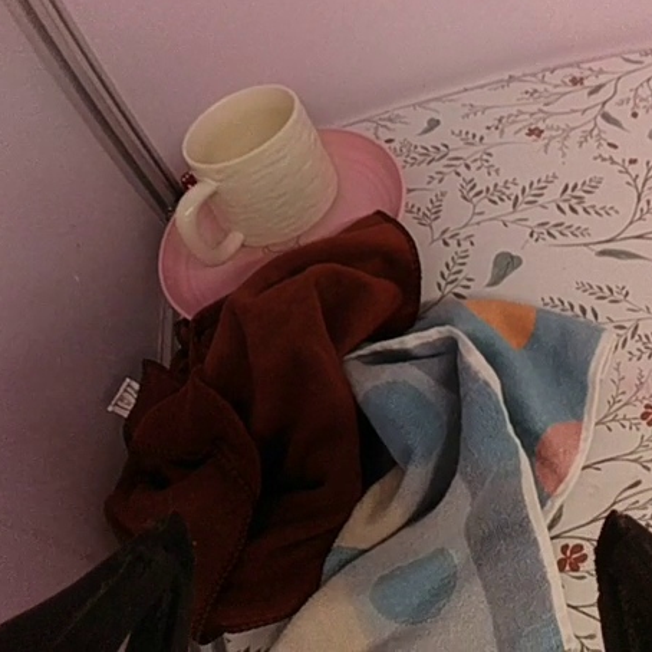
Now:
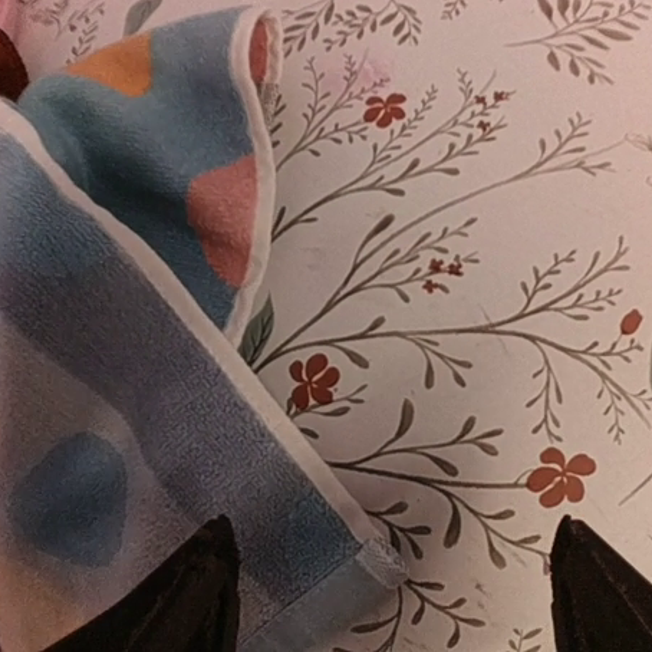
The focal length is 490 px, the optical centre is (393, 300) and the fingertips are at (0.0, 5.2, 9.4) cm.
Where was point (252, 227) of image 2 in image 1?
[571, 466]
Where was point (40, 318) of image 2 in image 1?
[477, 484]
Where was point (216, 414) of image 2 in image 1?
[526, 561]
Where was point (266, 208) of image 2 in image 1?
[581, 457]
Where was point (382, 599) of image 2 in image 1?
out of view
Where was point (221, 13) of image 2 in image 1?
[586, 323]
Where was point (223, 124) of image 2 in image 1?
[569, 396]
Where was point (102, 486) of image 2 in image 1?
[433, 578]
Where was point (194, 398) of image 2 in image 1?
[519, 549]
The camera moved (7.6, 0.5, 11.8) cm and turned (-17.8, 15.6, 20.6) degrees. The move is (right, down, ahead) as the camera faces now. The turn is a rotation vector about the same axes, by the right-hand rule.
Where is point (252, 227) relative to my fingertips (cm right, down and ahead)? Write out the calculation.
Match in image 1: (571, 466)
Lens distortion: too large to triangulate
Depth by eye ≈ 13.7 cm
Right of the camera ≈ -4.1 cm
Down from the camera ≈ -2.1 cm
From the fingertips = (right, down, depth) - fingertips = (-4.1, -2.1, 13.7) - (0.0, 5.2, 9.4) = (-4.1, -7.3, 4.3) cm
If I closed now, would that point be between the fingertips? no
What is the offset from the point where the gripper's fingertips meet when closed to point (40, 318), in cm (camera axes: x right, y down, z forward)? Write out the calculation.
Match in image 1: (477, 484)
Lens distortion: too large to triangulate
Depth by eye ≈ 9.4 cm
Right of the camera ≈ -8.3 cm
Down from the camera ≈ 0.4 cm
From the fingertips = (right, down, depth) - fingertips = (-8.3, 0.4, 9.4) - (0.0, 5.2, 9.4) = (-8.3, -4.8, 0.0) cm
If I closed now, would that point be between the fingertips? no
